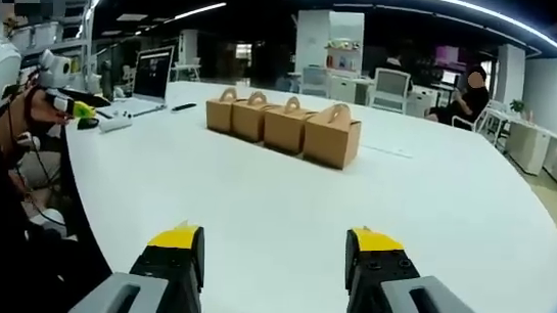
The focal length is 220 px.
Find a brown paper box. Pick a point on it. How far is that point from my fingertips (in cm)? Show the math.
Where the fingertips would meet: pixel (293, 216), depth ≈ 12.8 cm
Brown paper box: pixel (247, 115), depth ≈ 52.9 cm
Ahead = object depth - fingertip depth = 52.9 - 12.8 = 40.1 cm
Right of the fingertips ≈ -7.9 cm
Down from the fingertips ≈ -9.0 cm
Straight-line distance = √(ahead² + right² + down²) = √(40.1² + (-7.9)² + (-9.0)²) = 41.8 cm
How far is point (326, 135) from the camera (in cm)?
41.9
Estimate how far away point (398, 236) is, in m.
0.232
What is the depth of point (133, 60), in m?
4.967
